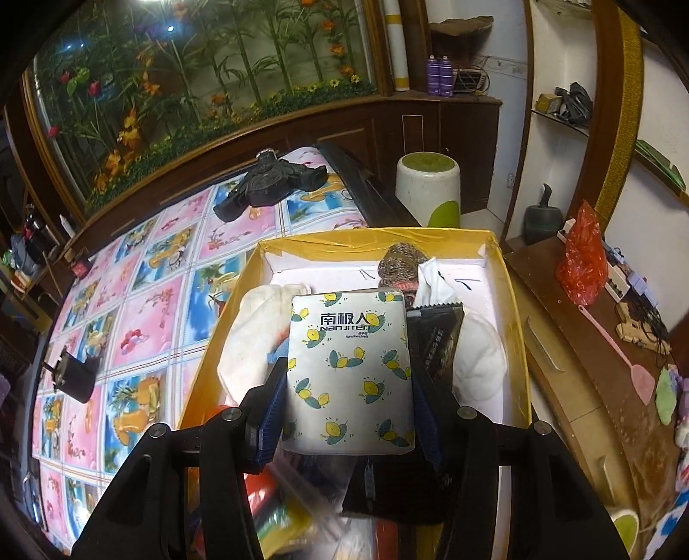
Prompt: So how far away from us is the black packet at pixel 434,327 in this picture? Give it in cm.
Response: Somewhere near 14.7 centimeters.

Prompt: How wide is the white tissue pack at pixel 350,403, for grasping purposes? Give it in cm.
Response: Around 4.8 centimeters, I'd say.

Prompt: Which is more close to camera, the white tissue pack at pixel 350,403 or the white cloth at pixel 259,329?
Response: The white tissue pack, it seems.

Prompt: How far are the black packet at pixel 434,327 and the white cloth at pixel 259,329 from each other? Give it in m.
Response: Around 0.144 meters, point to point.

